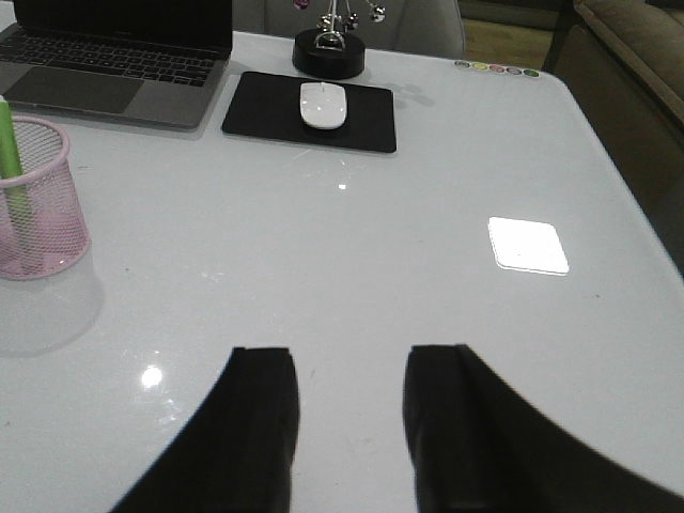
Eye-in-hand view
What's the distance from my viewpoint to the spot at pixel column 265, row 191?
0.543 meters
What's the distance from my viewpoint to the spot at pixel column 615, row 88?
1.275 meters
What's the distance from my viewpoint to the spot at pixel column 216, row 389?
0.095 meters
